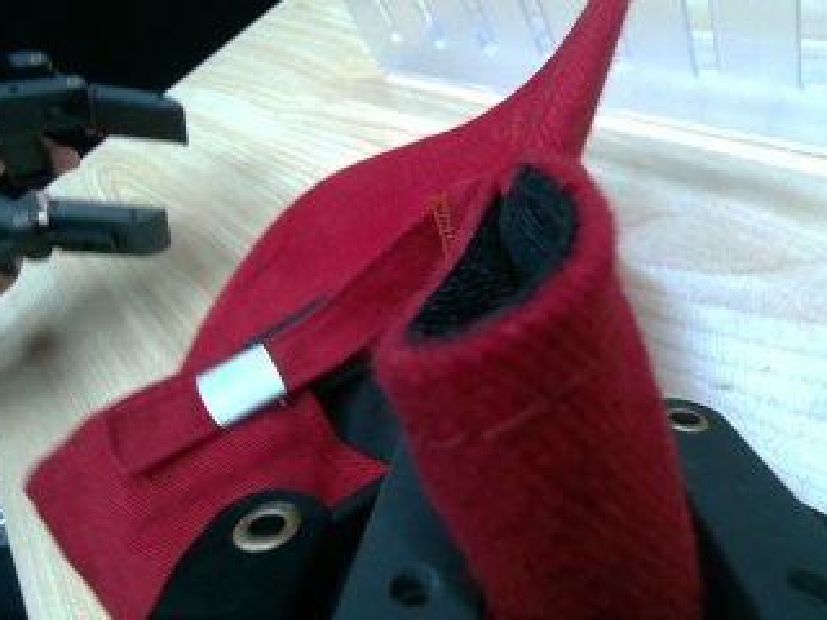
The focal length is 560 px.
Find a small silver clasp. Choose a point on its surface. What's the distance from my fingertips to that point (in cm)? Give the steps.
Where the fingertips would meet: at (534, 342), depth ≈ 11.2 cm
Small silver clasp: at (241, 386), depth ≈ 20.5 cm
Ahead = object depth - fingertip depth = 20.5 - 11.2 = 9.3 cm
Right of the fingertips ≈ -10.0 cm
Down from the fingertips ≈ 2.2 cm
Straight-line distance = √(ahead² + right² + down²) = √(9.3² + (-10.0)² + 2.2²) = 13.8 cm
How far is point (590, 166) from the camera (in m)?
0.250
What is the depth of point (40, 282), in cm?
36.8
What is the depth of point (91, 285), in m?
0.344
